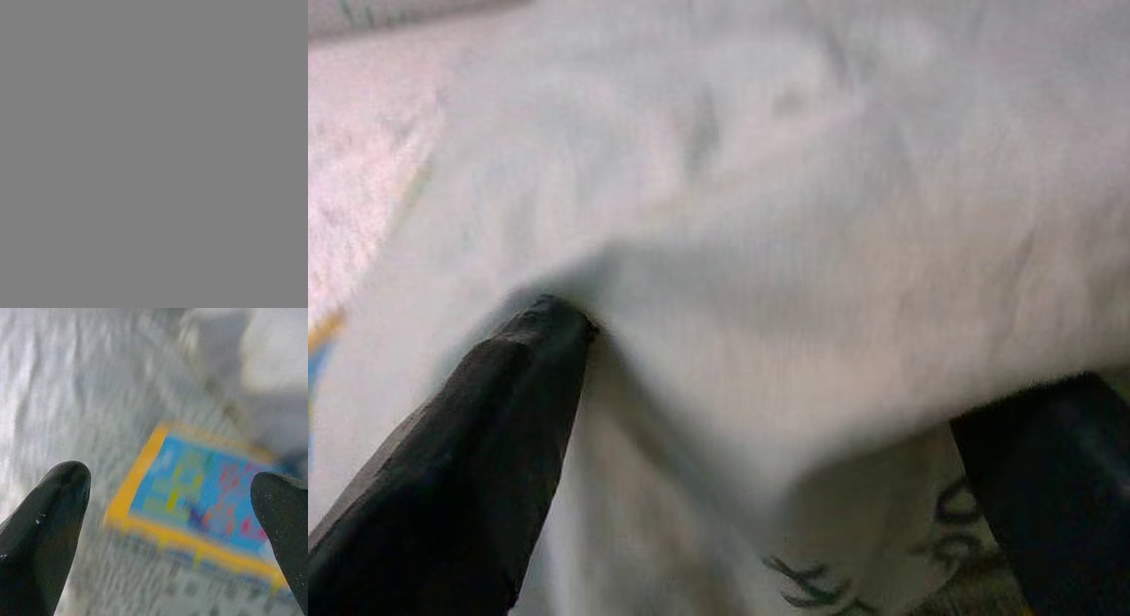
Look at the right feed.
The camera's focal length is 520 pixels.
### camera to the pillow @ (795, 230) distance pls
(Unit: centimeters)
7.5 centimeters

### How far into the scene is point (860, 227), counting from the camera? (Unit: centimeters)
7.0 centimeters

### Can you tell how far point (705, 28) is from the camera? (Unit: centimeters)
12.2 centimeters

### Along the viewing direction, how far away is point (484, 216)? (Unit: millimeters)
121 millimeters

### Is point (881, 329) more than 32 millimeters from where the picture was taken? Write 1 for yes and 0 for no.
1

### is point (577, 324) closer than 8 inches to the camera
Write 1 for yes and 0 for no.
1

